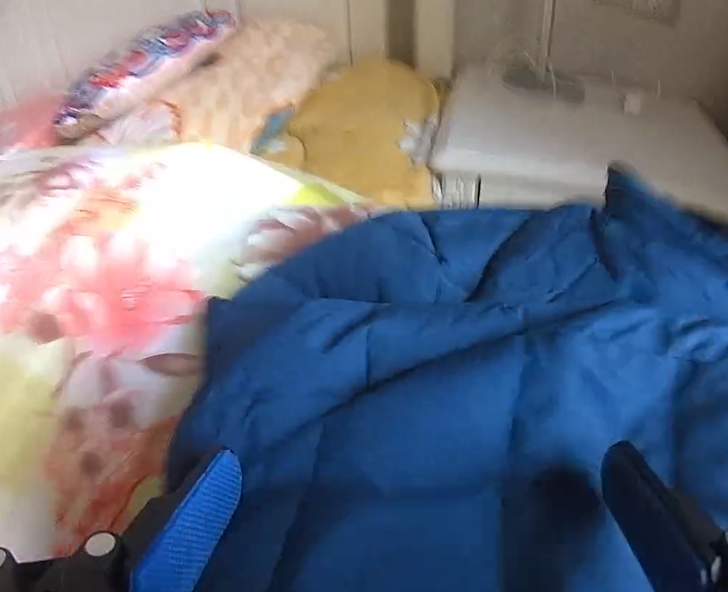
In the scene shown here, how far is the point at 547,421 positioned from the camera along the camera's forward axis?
0.104 meters

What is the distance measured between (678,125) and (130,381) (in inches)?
33.12

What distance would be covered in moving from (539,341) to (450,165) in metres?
0.466

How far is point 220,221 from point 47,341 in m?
0.115

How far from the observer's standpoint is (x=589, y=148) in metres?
0.550

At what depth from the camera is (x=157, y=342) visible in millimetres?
195

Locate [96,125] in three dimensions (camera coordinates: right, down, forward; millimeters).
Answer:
(-422, -267, 573)

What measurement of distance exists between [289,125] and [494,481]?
0.649 metres

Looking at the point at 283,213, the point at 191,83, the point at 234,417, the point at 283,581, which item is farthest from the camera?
the point at 191,83

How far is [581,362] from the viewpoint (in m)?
0.113

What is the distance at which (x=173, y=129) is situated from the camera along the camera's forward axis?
54.5 centimetres

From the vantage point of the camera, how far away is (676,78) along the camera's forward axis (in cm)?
65.6

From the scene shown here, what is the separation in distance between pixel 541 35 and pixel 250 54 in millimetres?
515

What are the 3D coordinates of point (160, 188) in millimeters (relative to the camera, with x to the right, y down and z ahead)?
(-119, -63, 237)

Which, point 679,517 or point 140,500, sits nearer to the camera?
point 679,517

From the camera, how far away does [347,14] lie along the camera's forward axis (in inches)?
29.06

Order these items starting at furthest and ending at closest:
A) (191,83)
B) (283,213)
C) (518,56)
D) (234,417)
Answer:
(518,56), (191,83), (283,213), (234,417)

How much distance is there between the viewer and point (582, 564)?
80 millimetres

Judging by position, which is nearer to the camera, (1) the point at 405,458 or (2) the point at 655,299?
(1) the point at 405,458

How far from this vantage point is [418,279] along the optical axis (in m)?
0.174

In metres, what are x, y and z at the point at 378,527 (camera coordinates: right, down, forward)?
(0.002, 0.053, 0.094)

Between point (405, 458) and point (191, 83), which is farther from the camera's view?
point (191, 83)

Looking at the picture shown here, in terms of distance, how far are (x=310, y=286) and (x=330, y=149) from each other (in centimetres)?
46.4
